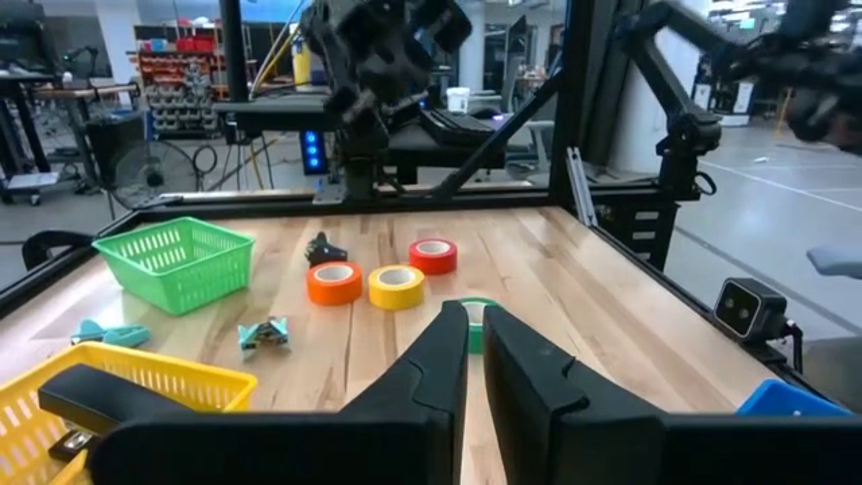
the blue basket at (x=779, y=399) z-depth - 25.9 cm
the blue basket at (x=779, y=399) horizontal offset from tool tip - 19.6 cm right
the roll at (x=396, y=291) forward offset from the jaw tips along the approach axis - 32.1 cm
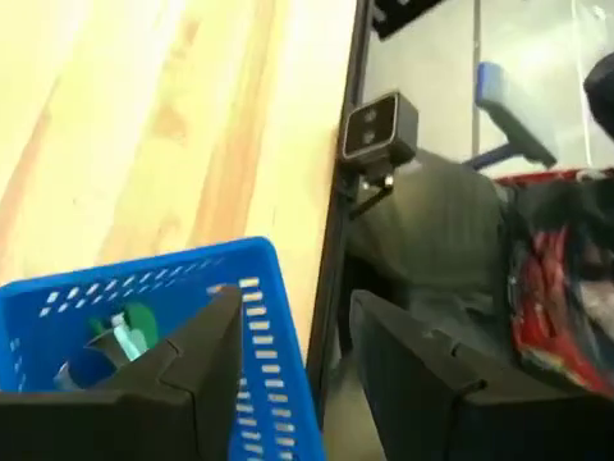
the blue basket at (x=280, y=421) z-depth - 18.9 cm
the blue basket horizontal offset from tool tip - 0.1 cm left
